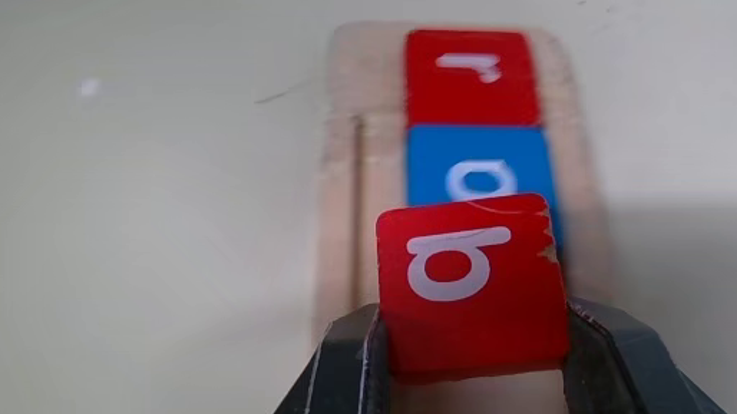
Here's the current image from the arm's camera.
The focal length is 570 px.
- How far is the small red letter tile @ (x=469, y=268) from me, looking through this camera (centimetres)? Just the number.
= 9.8
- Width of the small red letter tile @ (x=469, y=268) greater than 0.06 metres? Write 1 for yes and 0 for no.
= 0
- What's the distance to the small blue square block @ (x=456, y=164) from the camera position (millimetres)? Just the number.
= 124
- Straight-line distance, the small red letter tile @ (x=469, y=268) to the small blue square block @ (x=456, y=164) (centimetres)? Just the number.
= 3.6
